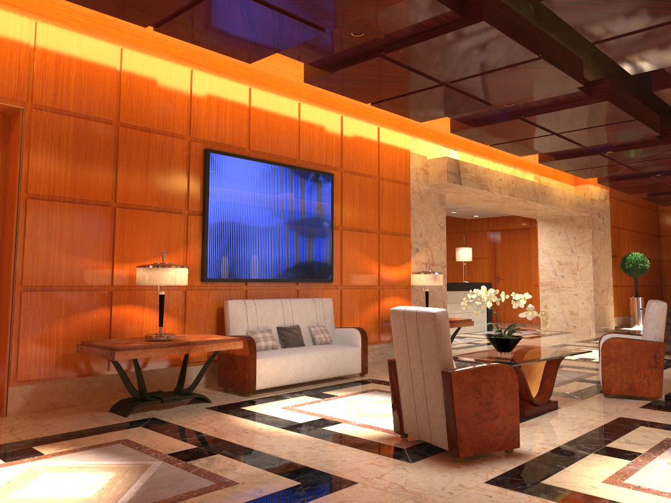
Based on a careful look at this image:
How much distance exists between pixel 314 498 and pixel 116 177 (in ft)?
12.5

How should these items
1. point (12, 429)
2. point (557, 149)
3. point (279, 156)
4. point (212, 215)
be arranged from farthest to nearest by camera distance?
point (557, 149), point (279, 156), point (212, 215), point (12, 429)

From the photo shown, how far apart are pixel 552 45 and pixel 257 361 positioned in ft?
14.1

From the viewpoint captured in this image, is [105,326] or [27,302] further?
[105,326]

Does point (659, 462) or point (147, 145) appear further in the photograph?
point (147, 145)

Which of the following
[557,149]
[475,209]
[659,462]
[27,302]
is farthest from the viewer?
[475,209]

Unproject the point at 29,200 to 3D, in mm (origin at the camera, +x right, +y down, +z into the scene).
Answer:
(-2657, -245, 5036)

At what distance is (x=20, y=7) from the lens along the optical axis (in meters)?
5.11

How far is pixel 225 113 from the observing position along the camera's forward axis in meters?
6.60

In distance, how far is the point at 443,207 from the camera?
9.83 m

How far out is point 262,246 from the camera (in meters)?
6.81

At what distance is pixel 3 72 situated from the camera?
4950mm

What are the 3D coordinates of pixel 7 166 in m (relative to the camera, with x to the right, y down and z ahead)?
(-2.94, -0.56, 5.21)

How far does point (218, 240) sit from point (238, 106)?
160cm

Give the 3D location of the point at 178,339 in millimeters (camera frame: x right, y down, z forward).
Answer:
(-1434, 1018, 5306)

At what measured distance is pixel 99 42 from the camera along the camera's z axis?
18.3 ft

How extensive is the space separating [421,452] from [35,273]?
11.7 feet

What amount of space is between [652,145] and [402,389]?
7175mm

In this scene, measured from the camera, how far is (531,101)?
7209 mm

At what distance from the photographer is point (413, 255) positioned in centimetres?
911

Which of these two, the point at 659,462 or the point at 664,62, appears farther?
the point at 664,62

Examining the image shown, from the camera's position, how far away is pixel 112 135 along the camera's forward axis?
5.62 meters

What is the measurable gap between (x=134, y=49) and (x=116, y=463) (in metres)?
4.02
